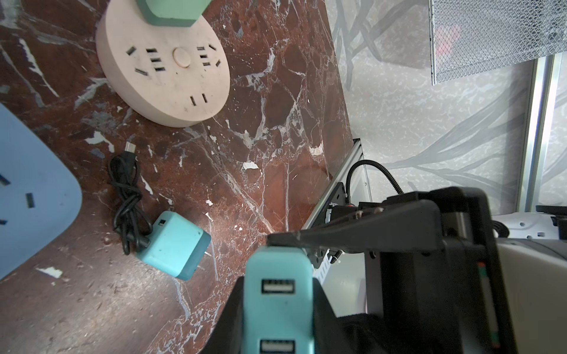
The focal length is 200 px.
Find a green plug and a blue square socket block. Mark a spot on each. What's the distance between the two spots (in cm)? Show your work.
Green plug: at (164, 12), depth ~ 14.3 cm
Blue square socket block: at (180, 241), depth ~ 16.8 cm
Gap in the image plane ~ 16.1 cm
Depth gap = 16.8 - 14.3 = 2.5 cm
Distance = sqrt(gap in the image plane**2 + depth gap**2) = sqrt(16.1**2 + 2.5**2) = 16.3 cm
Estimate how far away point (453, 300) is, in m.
0.081
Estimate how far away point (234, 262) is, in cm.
24.4
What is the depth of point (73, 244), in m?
0.138
